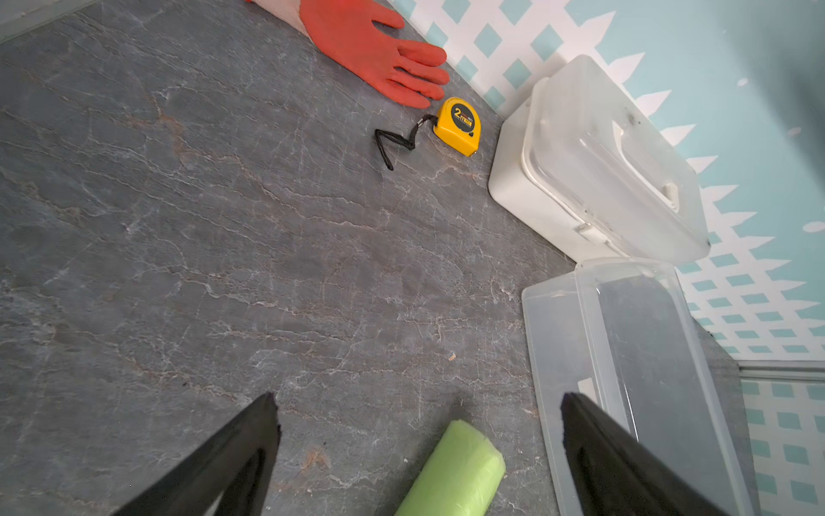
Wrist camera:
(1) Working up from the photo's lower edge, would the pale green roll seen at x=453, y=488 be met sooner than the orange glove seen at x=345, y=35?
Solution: Yes.
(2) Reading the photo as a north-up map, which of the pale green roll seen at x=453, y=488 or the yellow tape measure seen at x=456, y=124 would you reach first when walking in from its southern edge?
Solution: The pale green roll.
